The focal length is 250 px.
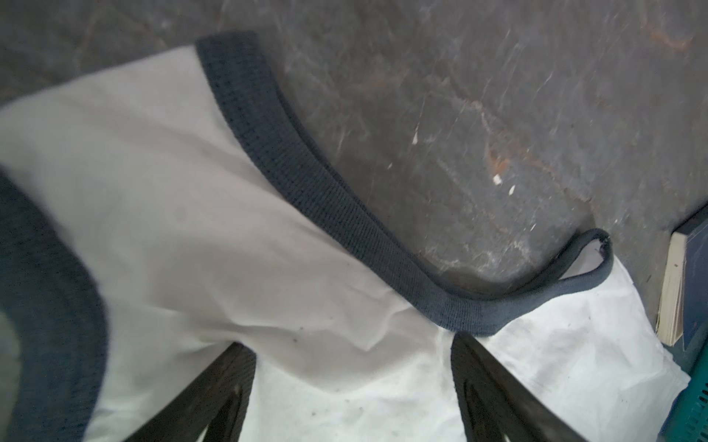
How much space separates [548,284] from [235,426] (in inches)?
7.43

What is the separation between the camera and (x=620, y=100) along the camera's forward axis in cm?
16.9

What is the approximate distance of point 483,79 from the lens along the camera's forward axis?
11.8 centimetres

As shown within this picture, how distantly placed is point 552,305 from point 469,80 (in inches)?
6.26

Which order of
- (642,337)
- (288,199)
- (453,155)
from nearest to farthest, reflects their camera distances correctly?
(288,199) < (453,155) < (642,337)

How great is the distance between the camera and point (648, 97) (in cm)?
18.3

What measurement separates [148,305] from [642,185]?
0.334 m

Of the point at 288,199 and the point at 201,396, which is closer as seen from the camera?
the point at 201,396

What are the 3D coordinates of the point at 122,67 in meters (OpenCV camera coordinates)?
(-0.063, -0.037, 0.067)

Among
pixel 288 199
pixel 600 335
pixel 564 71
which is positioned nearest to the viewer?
pixel 288 199

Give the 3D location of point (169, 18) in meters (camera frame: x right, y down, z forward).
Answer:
(-0.052, -0.051, 0.070)

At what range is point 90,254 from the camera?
0.235 ft

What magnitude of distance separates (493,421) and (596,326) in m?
0.212

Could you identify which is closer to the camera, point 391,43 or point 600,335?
point 391,43

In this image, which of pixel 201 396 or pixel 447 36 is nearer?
pixel 201 396

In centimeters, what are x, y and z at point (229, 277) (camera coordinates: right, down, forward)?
(-4.4, 2.2, 8.9)

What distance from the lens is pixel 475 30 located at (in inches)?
4.38

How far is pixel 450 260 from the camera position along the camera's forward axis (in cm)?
13.1

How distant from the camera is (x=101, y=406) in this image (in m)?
0.080

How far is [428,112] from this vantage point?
0.359 ft

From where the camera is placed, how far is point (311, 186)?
0.093 m

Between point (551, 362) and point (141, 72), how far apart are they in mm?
276

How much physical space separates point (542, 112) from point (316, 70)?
13.0 centimetres
